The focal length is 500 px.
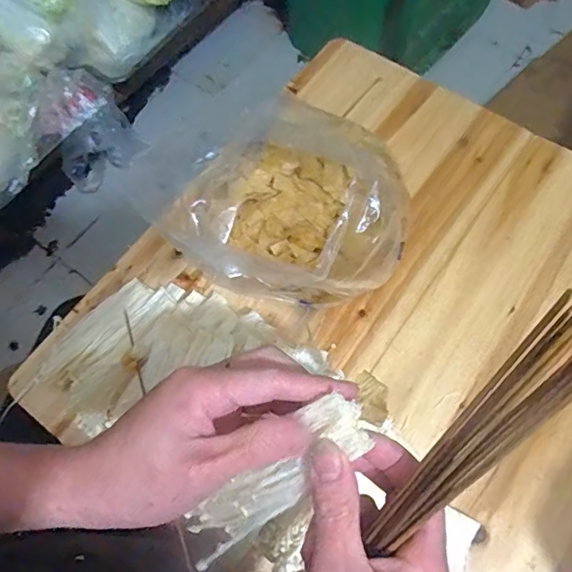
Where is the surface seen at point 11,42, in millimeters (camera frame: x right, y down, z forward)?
(-582, -515, 1067)

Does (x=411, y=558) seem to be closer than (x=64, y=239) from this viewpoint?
Yes

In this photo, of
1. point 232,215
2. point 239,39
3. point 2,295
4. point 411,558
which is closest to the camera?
point 411,558

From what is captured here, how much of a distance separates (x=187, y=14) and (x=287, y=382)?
3.906ft

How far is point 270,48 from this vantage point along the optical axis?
62.03 inches

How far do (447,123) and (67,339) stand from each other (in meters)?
0.586

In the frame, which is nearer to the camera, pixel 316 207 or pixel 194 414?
pixel 194 414

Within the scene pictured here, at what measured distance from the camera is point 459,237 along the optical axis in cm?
65.4

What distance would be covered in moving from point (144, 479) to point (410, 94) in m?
0.668

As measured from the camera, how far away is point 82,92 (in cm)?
107.6

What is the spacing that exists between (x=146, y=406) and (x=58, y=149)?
1.008m

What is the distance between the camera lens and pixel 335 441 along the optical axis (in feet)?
0.894

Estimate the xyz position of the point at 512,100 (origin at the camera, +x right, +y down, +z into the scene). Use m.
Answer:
(0.653, -0.534, 1.452)

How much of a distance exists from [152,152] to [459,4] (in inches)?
38.51

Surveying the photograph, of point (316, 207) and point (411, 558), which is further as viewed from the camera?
point (316, 207)

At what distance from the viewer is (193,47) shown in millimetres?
1511

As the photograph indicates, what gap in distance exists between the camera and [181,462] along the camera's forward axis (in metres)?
0.262

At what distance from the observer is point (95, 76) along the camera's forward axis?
1127 mm

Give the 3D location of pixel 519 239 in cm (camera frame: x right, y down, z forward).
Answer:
(30.3, -6.1, 65.5)

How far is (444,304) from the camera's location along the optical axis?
619mm

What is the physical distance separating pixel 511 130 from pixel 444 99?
105 millimetres

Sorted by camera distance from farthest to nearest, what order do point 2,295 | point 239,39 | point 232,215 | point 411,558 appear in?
point 239,39 → point 2,295 → point 232,215 → point 411,558

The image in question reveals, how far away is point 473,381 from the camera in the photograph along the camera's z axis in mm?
576
